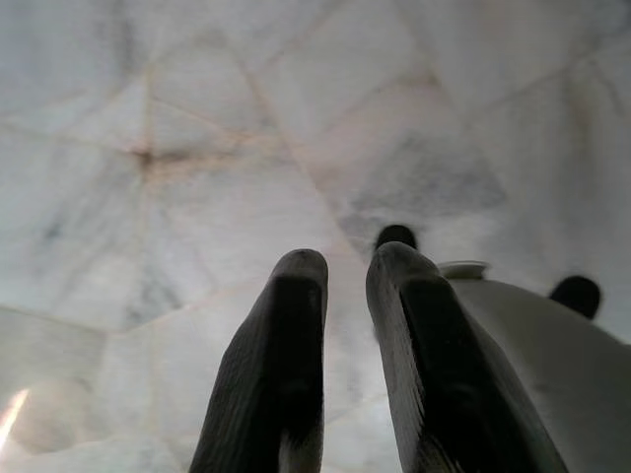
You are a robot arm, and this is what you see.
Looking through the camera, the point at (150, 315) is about 70.2 centimeters away.
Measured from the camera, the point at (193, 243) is 68.7 centimeters away.
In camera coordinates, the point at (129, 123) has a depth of 69.7 centimeters.
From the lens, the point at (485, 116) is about 62.5 centimeters away.
